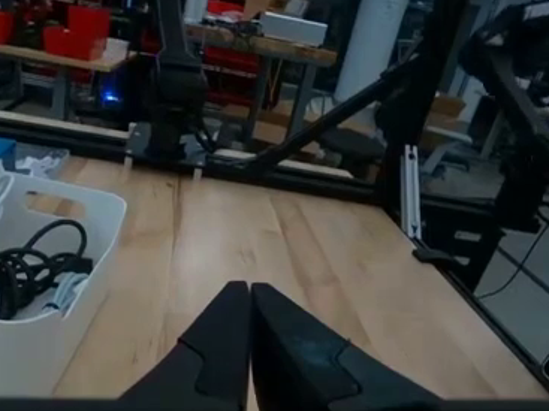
lens-to-spot at pixel (439,284) distance:
60.3 centimeters
depth at the spot at pixel (56,344):
27.3 centimeters
measured depth of the spot at pixel (112,32):
264.6 centimeters
the spot at pixel (296,220) depth from viewpoint:
69.3 centimeters
3D distance between the spot at pixel (439,284) and the spot at pixel (112,32):
255.3 centimeters
the spot at pixel (139,21) camera depth:
266.6 centimeters
depth reading for the spot at pixel (56,36):
203.6 centimeters
